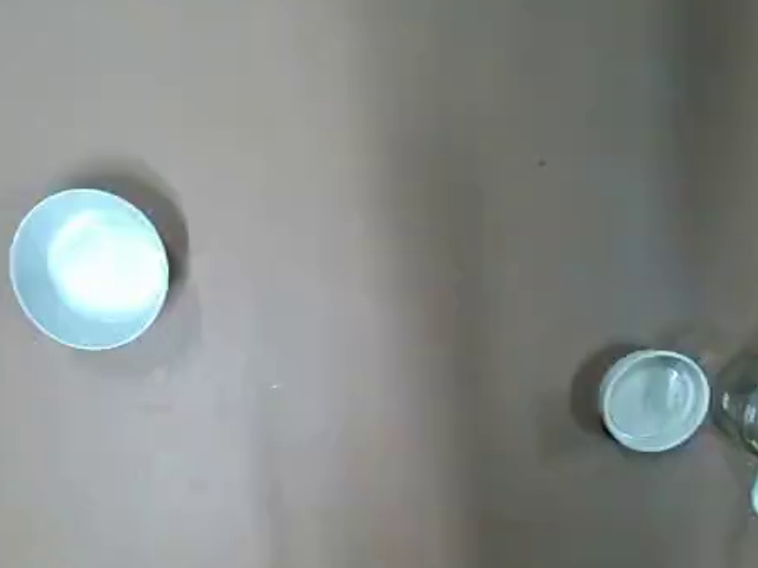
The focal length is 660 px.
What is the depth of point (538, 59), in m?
0.484
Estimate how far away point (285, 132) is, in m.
0.502
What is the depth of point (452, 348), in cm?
53.8
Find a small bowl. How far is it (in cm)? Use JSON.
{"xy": [90, 265], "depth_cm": 52.7}
